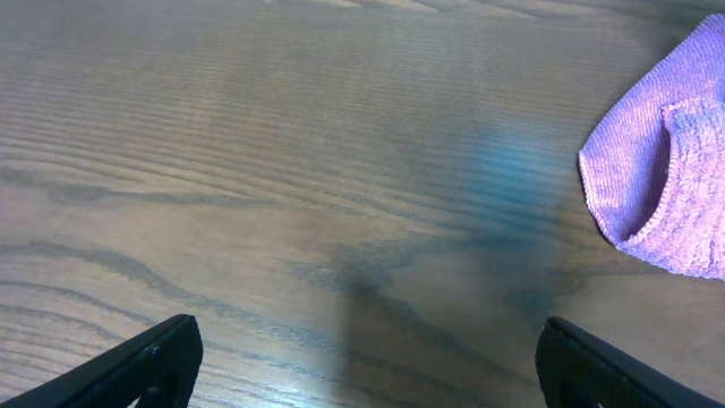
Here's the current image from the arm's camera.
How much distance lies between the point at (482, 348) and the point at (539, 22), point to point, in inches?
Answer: Approximately 9.3 inches.
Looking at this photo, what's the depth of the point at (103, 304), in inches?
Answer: Approximately 8.0 inches.
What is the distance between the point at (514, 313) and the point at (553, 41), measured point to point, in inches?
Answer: Approximately 7.7 inches.
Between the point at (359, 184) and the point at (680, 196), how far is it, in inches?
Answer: Approximately 6.7 inches.
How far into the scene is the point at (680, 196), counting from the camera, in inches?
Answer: Approximately 7.3 inches.
